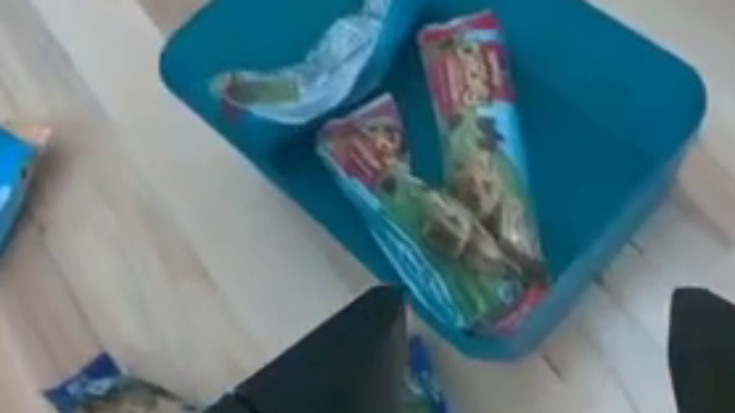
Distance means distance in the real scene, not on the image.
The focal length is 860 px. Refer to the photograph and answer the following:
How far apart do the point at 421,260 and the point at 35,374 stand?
0.18 meters

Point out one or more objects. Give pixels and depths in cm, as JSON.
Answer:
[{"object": "bin", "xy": [627, 88], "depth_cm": 32.2}]

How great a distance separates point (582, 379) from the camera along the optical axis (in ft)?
1.06

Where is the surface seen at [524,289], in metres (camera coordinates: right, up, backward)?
(0.057, -0.030, -0.308)

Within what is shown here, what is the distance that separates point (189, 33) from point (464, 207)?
0.13 metres

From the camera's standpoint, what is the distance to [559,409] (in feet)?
1.05

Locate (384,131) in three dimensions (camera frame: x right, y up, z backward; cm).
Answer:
(0.8, 3.2, -36.4)

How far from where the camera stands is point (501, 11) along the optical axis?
1.169ft

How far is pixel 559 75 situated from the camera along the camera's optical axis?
1.165 ft

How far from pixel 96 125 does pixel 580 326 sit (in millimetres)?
251

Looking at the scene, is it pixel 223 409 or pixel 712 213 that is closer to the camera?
pixel 223 409

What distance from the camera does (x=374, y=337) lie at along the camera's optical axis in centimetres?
8.9

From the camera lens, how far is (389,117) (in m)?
0.38

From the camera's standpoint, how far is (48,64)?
455mm

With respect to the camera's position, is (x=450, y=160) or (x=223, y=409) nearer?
(x=223, y=409)

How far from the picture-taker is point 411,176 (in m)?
0.34

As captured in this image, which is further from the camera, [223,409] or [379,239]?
[379,239]

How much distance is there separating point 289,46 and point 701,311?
0.31 metres
